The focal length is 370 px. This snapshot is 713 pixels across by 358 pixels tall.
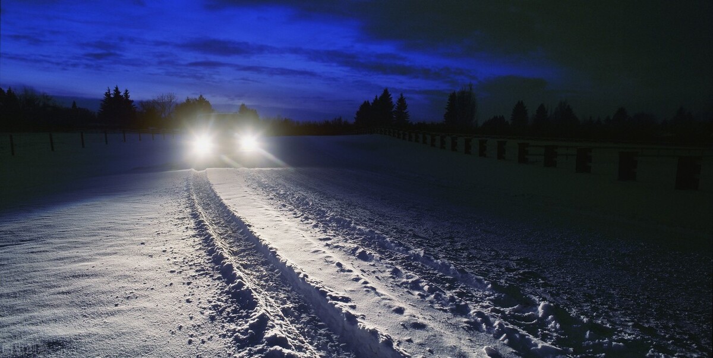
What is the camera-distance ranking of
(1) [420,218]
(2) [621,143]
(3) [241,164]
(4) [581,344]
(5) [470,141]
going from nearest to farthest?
(4) [581,344] → (1) [420,218] → (3) [241,164] → (5) [470,141] → (2) [621,143]

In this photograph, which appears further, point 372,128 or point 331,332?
point 372,128

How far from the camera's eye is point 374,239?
5.03 meters

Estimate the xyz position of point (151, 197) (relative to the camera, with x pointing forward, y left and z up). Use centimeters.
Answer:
(800, 441, -39)

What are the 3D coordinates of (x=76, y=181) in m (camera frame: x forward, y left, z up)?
(10.98, 8.27, -0.08)

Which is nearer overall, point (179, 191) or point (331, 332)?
point (331, 332)

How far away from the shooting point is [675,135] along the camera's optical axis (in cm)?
3206

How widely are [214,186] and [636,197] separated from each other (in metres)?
9.56

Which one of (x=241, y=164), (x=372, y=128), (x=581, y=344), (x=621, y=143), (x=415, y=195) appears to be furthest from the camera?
(x=372, y=128)

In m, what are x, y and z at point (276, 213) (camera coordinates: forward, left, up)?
(6.41, 1.38, -0.60)

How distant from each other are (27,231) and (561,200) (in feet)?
31.0

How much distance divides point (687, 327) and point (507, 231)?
2507 mm

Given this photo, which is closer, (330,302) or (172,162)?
(330,302)

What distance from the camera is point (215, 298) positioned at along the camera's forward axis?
11.1 feet

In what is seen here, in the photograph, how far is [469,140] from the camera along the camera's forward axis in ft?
66.8

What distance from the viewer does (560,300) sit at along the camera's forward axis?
3.43 meters

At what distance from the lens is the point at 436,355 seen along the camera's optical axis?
2.62m

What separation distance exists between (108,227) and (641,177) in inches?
580

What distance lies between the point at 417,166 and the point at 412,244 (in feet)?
35.0

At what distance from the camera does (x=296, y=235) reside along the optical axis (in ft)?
16.9

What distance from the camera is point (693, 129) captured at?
109 feet

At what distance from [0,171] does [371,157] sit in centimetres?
1549

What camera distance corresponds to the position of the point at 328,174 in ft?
38.6
